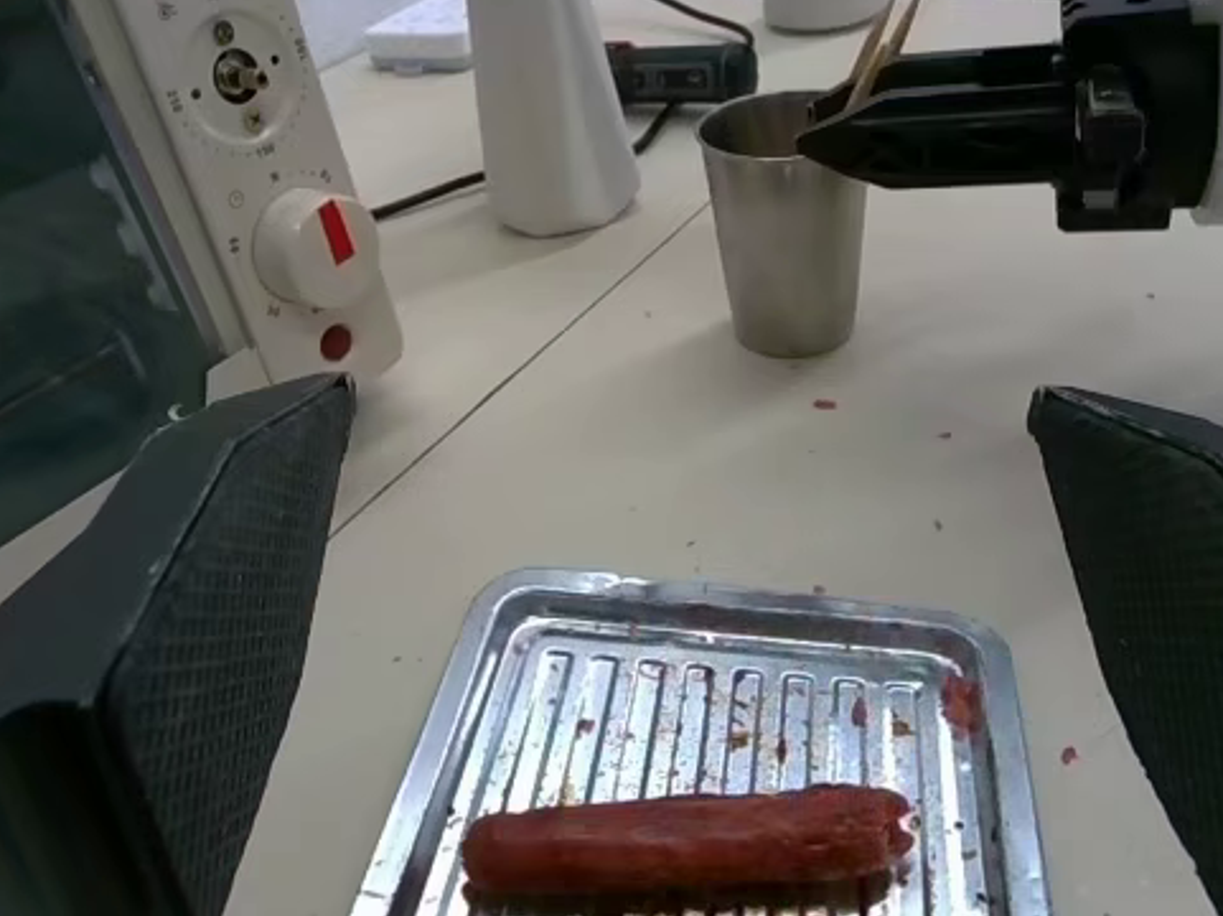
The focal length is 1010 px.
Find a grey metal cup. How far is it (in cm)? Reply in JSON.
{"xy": [786, 212], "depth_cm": 35.1}
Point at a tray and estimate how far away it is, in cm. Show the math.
Location: (593, 688)
Opposite edges: (410, 767), (1025, 767)
Size in pixels = 1025 − 410 = 615 px
Actual size ≈ 14.5 cm
Distance = focal length × actual size / size in pixels = 1010 × 14.5 / 615 = 23.8 cm
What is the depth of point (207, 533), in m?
0.068
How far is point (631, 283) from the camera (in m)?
0.455
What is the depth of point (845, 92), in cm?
32.8
